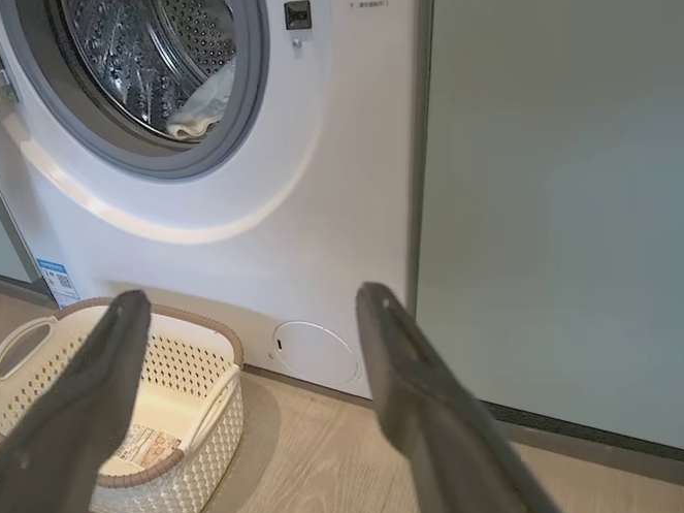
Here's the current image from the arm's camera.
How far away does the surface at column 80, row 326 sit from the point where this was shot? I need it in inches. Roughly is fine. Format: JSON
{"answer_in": 25}

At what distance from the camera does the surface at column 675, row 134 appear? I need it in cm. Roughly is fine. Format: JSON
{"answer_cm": 37}

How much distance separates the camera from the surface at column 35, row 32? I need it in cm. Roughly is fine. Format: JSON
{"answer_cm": 51}

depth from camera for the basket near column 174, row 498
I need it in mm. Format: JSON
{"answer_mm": 478}

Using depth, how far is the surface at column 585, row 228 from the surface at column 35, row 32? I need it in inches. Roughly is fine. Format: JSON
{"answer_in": 23}

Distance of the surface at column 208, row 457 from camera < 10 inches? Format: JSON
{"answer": false}

